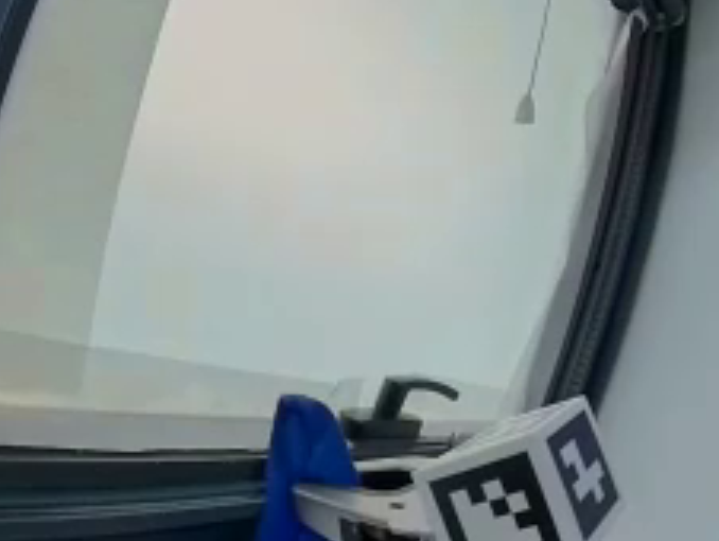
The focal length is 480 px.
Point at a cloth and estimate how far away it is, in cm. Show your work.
Pixel: (307, 475)
Opposite edges: (264, 478), (353, 483)
Size in pixels = √((353 - 264)² + (483 - 478)²) = 89 px
Physical size ≈ 6.2 cm
Distance = focal length × physical size / size in pixels = 480 × 6.2 / 89 = 33.4 cm
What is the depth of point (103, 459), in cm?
26.8
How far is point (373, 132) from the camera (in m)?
0.397
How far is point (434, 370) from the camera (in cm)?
54.9
